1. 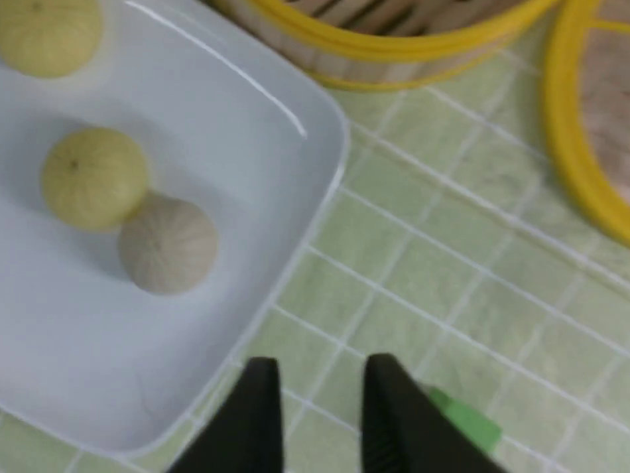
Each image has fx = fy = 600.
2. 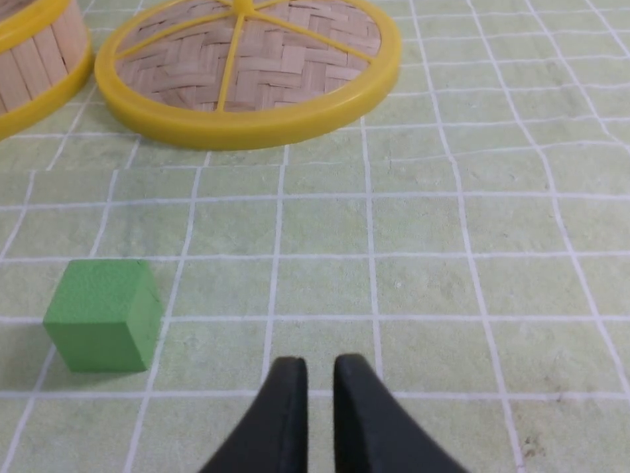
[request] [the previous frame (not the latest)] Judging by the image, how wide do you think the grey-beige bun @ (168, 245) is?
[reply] It measures about 53 millimetres.
